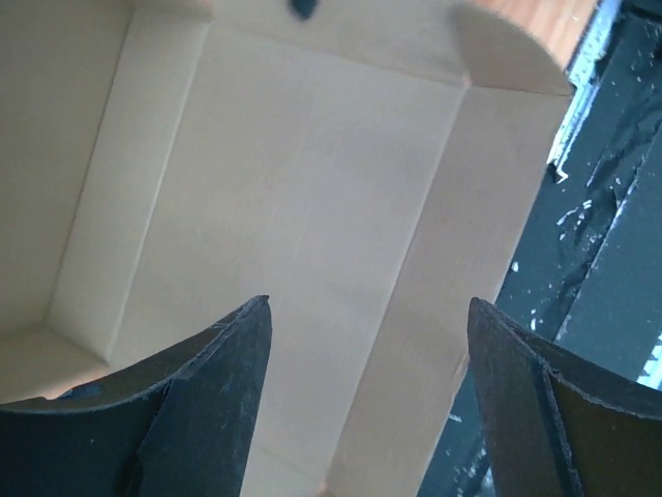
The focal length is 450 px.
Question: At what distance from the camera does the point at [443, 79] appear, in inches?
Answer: 11.0

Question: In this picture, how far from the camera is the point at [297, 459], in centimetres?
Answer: 31.2

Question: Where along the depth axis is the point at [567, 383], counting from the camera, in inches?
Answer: 3.0

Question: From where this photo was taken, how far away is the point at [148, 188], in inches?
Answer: 13.0

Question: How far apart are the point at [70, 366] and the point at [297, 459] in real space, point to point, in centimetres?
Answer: 17.7

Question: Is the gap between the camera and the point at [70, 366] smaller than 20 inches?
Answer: yes

